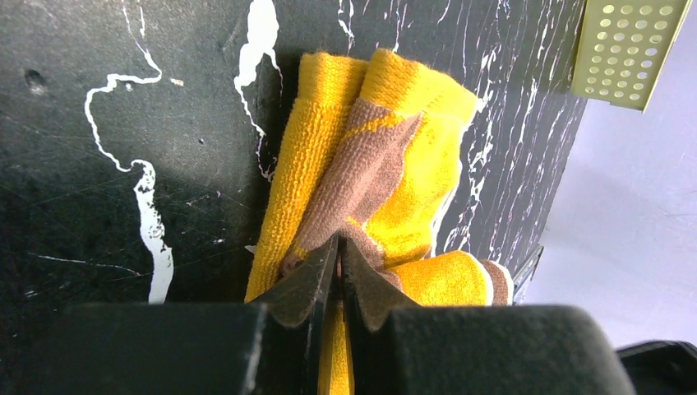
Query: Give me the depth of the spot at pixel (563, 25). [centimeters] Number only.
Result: 34.1
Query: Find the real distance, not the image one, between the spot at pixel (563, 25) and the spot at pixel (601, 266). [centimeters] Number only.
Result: 58.9
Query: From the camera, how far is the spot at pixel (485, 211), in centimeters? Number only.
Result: 34.4
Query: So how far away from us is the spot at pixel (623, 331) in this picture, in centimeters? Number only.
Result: 73.6
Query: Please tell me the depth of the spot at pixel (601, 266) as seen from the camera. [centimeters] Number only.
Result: 72.8
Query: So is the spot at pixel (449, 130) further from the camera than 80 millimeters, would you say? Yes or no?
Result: yes
